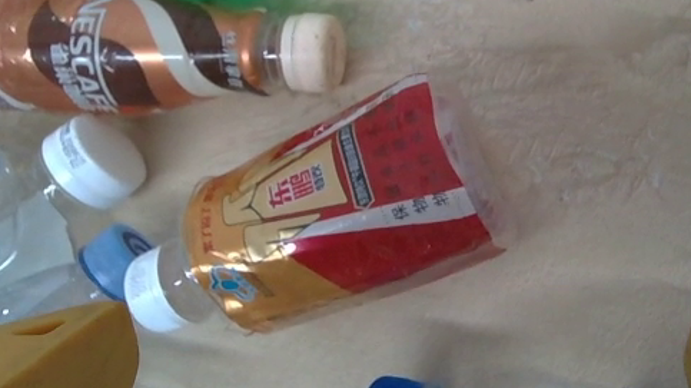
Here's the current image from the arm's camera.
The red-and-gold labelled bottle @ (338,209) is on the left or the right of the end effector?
Left, that's it.
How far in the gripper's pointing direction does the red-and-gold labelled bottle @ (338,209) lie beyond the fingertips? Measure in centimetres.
6.3 centimetres more.
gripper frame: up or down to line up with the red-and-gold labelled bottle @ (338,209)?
It's down.
